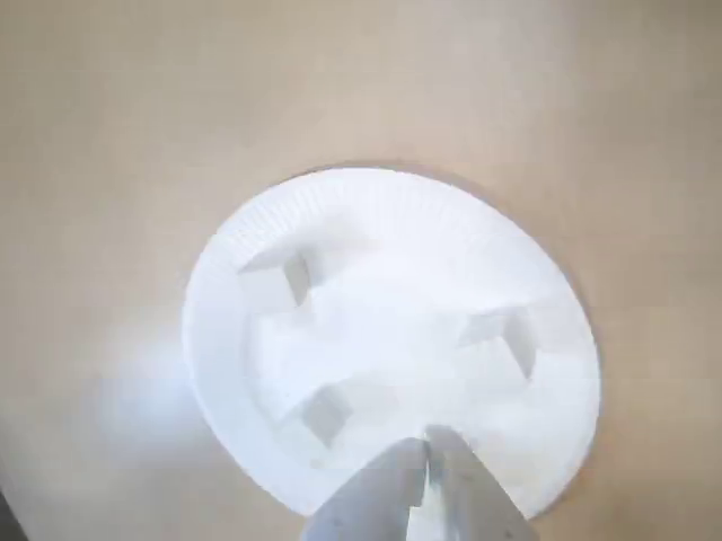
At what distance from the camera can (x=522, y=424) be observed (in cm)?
21.5

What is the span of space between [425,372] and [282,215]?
76mm

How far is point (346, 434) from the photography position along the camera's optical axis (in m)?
0.240

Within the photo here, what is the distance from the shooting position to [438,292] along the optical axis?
8.22 inches

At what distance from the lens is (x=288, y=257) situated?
0.709ft

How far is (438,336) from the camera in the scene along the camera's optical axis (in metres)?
0.215

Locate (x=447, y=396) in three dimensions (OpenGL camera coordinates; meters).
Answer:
(0.015, -0.047, -0.221)

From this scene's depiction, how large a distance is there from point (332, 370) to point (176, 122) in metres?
0.117

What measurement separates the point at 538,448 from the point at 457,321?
0.190 feet

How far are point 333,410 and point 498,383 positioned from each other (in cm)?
7.0

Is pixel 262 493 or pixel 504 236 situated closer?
pixel 504 236

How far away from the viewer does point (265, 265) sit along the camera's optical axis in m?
0.213

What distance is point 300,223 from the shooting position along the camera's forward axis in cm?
21.6

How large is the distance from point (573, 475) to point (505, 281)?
0.266 feet

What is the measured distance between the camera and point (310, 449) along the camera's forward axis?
9.97 inches

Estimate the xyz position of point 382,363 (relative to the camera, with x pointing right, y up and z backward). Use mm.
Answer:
(-8, -35, -225)

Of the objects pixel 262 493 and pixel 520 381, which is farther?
pixel 262 493

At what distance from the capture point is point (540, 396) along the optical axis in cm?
20.9

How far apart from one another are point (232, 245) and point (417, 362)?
8.3 centimetres

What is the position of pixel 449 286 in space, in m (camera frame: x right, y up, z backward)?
(0.014, -0.007, -0.207)
